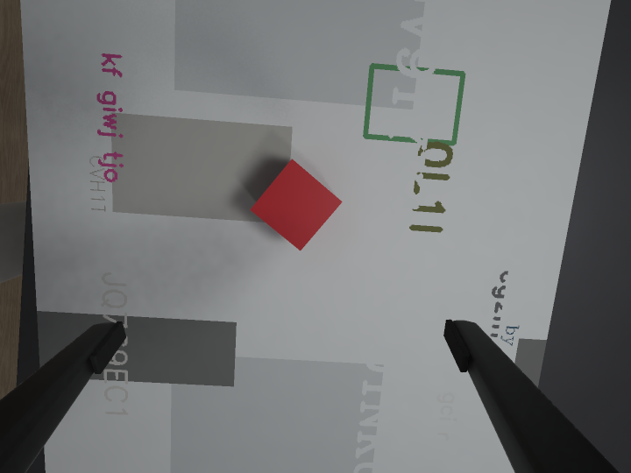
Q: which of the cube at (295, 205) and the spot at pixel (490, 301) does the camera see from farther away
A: The spot at pixel (490, 301).
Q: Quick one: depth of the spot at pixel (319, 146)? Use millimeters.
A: About 236 millimeters.
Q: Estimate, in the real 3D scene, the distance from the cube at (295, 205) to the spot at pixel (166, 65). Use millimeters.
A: About 114 millimeters.
